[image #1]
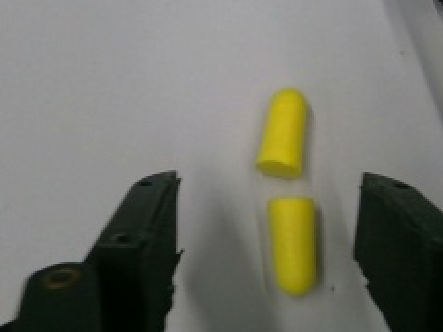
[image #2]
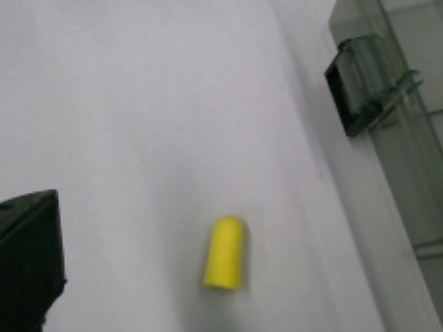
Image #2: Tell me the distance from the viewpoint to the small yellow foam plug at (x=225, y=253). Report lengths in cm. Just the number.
14

